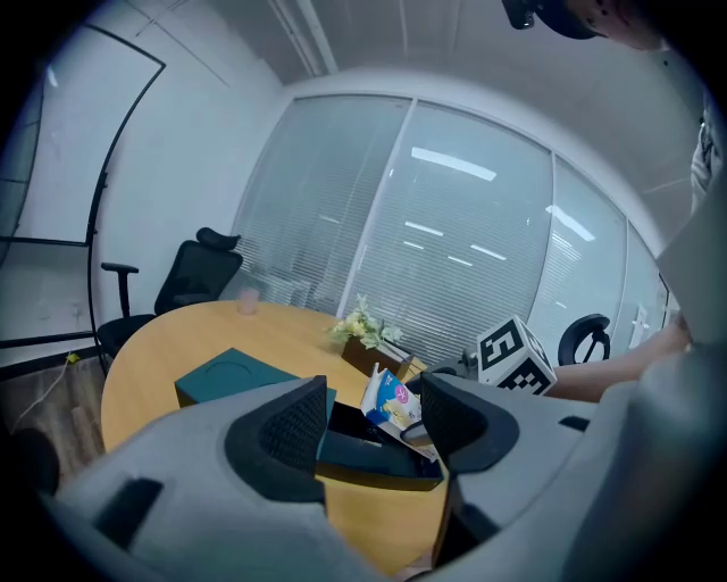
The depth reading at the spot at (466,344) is 85.9 cm.
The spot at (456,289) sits 86.1 cm from the camera.
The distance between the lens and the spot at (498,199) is 78.9 cm.
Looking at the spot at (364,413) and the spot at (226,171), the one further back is the spot at (226,171).
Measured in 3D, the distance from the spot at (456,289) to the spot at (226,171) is 175.7 cm.
